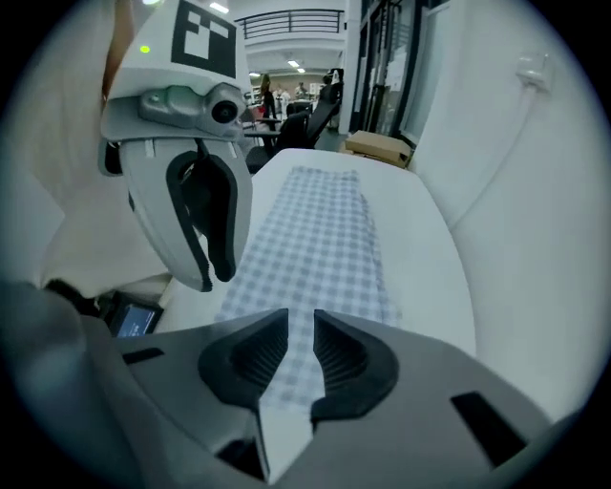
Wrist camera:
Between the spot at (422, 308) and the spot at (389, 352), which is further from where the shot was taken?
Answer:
The spot at (422, 308).
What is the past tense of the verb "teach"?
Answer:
Taught
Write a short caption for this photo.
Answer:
Two grippers at a white table
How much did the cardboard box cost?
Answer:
I can't tell the box's price from a photo.
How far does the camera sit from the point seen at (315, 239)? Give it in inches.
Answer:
About 11.0 in.
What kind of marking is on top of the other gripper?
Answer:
A black and white square marker
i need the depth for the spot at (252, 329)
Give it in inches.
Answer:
About 2.9 in.
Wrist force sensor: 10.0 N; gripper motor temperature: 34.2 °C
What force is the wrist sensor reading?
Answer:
The wrist force sensor reads 10.0 N.
